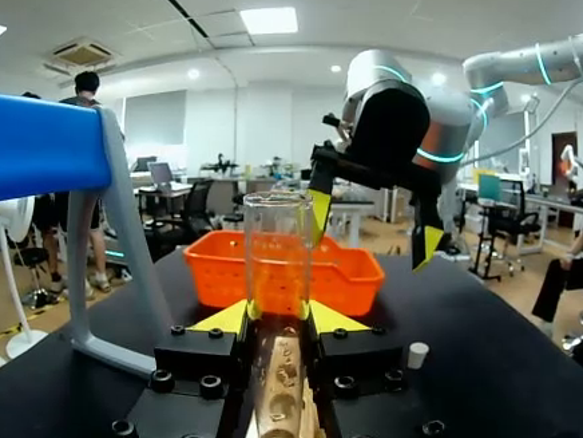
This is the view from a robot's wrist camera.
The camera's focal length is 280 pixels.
1. What is the Euclidean distance between the point at (318, 91) and the small white stopper located at (417, 354)?
about 523.1 cm
2. Give an estimate of the distance between the point at (457, 0) and the point at (173, 7).
about 285.8 cm
3. What's the z-distance of the small white stopper located at (417, 354) from the camera?
about 26.9 cm
4. How long would a straight line from the point at (453, 401) to the point at (190, 38) be?
about 392.4 cm
5. How far off is the point at (453, 401) from whoever took this picture?
about 20.9 cm
